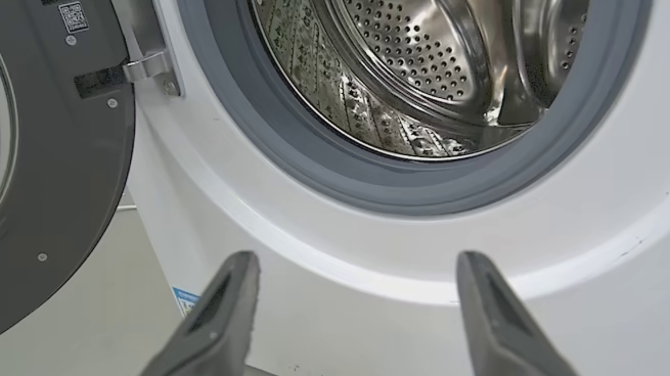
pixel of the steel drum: (x=412, y=9)
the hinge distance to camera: 44.1 centimeters.
